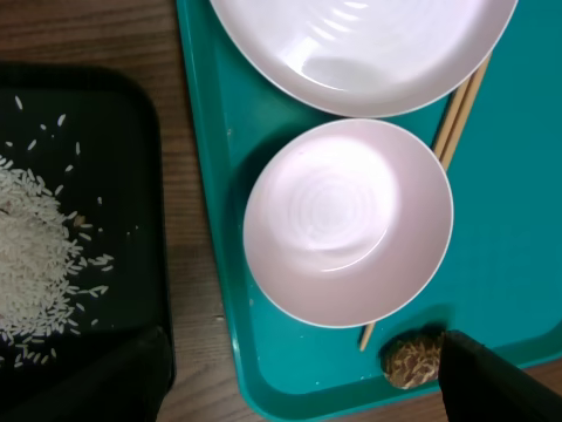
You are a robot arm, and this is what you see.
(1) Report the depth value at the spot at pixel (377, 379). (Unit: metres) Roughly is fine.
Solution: 0.29 m.
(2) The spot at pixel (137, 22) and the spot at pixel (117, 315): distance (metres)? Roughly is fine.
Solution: 0.17 m.
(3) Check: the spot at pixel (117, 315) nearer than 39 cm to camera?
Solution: Yes.
